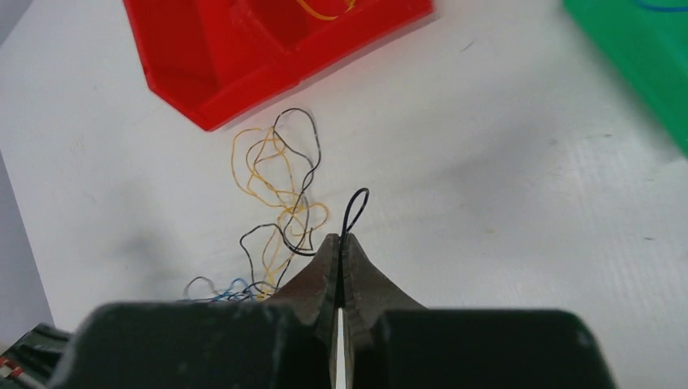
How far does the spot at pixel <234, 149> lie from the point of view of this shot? Approximately 38.3 centimetres.
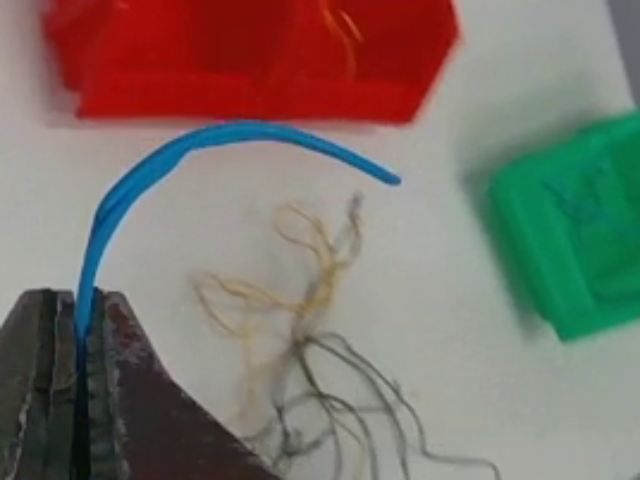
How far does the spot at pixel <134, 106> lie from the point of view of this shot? Approximately 53.5 centimetres.
